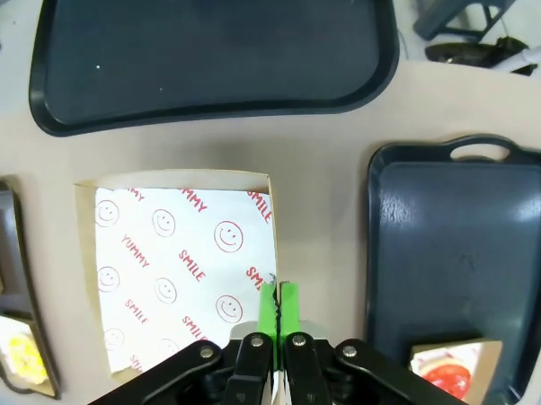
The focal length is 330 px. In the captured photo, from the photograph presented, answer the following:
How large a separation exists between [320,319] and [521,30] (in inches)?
45.89

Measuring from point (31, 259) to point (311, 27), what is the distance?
506 millimetres

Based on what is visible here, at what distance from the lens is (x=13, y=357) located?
0.40 metres

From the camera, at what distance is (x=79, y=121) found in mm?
367

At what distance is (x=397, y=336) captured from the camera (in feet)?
1.17

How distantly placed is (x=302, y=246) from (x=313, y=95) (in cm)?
16.6

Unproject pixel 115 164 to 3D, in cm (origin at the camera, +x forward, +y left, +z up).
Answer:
(36.9, 19.1, 4.8)

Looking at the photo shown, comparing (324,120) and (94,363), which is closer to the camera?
(324,120)

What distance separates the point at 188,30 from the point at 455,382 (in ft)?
1.78

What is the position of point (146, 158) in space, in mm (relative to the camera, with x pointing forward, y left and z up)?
(365, 146, 53)

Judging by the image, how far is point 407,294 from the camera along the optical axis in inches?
13.82

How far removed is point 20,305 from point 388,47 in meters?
0.65

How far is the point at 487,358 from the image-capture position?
12.75 inches

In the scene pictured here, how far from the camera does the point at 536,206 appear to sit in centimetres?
32.5

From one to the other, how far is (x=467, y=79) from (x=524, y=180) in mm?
147

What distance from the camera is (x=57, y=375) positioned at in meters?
0.42

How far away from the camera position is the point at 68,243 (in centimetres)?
38.9

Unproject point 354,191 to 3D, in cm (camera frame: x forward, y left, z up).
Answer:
(34.8, -9.2, 1.2)

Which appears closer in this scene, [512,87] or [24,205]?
[512,87]

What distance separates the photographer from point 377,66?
32.1cm

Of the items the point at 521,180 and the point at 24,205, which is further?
the point at 24,205
